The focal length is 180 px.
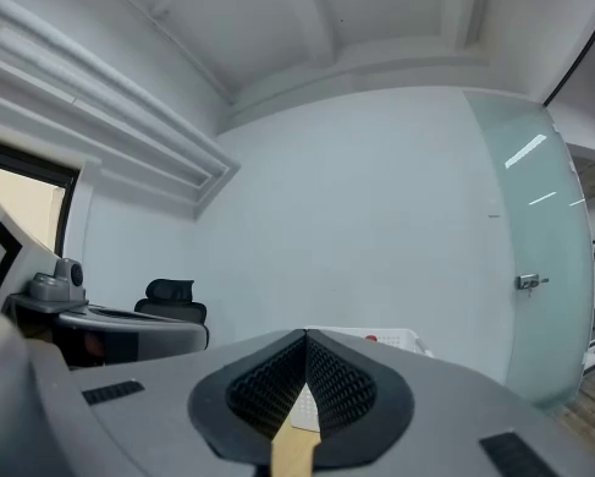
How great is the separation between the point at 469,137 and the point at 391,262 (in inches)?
41.16

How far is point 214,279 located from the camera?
4.786 feet

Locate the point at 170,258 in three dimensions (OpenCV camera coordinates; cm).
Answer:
(-107.6, 17.1, 140.9)

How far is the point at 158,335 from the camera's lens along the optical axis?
0.106 metres

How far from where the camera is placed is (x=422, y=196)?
3.194 ft

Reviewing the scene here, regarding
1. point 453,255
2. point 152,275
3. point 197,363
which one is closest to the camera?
point 197,363

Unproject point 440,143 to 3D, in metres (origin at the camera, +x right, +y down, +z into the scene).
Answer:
(0.943, -0.633, 0.952)

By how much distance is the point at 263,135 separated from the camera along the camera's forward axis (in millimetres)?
1486

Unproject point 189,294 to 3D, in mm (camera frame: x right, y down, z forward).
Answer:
(-662, 340, 1037)

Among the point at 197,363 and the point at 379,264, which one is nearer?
the point at 197,363

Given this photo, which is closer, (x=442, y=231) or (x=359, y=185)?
(x=442, y=231)

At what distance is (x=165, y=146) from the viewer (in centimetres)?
111.7

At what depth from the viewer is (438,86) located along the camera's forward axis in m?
0.982

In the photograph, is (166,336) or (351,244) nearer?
(166,336)

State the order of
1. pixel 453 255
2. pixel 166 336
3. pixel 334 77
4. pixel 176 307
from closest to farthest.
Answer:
pixel 166 336 → pixel 453 255 → pixel 176 307 → pixel 334 77

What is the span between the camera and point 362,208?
110.3 centimetres

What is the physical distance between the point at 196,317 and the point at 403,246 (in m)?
1.293

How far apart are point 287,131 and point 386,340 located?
154.2 centimetres

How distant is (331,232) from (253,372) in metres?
1.116

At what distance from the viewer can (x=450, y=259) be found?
2.851 ft

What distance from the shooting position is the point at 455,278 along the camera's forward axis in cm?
84.5

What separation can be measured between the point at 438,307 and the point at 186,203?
6.827ft

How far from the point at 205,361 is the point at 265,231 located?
50.62 inches
